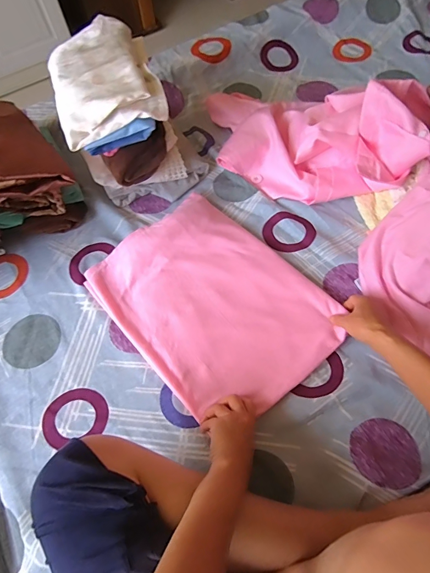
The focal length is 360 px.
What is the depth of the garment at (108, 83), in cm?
60.1
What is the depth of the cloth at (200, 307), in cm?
58.9
